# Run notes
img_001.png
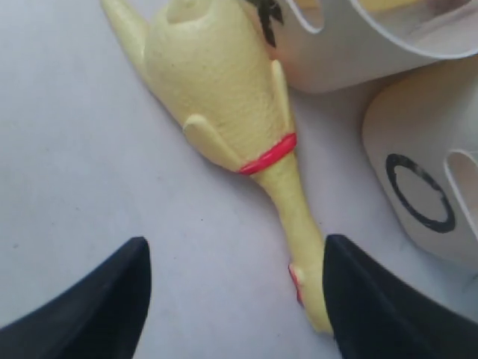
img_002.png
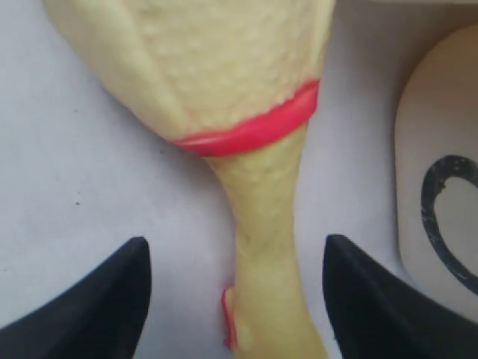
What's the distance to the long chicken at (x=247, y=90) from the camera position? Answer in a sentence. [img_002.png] The distance between the lens and the long chicken at (x=247, y=90) is 9.4 cm.
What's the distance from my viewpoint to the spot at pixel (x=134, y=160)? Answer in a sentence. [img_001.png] The camera depth at the spot at pixel (x=134, y=160) is 27.5 cm.
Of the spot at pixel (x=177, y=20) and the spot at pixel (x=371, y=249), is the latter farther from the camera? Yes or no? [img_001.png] yes
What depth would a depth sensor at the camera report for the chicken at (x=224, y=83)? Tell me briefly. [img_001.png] The depth of the chicken at (x=224, y=83) is 22.3 cm.
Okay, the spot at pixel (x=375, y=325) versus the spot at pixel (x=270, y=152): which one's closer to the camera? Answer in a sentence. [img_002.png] Between the spot at pixel (x=375, y=325) and the spot at pixel (x=270, y=152), the one that comes first in depth is the spot at pixel (x=375, y=325).
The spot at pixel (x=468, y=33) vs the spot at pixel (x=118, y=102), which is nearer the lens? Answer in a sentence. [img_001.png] Checking the spot at pixel (x=468, y=33) against the spot at pixel (x=118, y=102), the one with less depth is the spot at pixel (x=468, y=33).
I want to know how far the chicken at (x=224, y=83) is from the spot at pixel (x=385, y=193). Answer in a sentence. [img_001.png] Taking depth into account, the chicken at (x=224, y=83) and the spot at pixel (x=385, y=193) are 18.4 cm apart.
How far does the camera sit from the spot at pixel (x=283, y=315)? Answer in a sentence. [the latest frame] In camera coordinates, the spot at pixel (x=283, y=315) has a depth of 14.3 cm.
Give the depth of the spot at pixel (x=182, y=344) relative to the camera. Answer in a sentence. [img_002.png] The spot at pixel (x=182, y=344) lies at roughly 18.2 cm from the camera.
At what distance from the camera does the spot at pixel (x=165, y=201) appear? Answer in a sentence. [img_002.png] The estimated depth of the spot at pixel (x=165, y=201) from the camera is 15.5 cm.
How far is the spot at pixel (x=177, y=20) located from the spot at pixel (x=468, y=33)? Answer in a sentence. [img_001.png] The distance of the spot at pixel (x=177, y=20) from the spot at pixel (x=468, y=33) is about 15.4 cm.
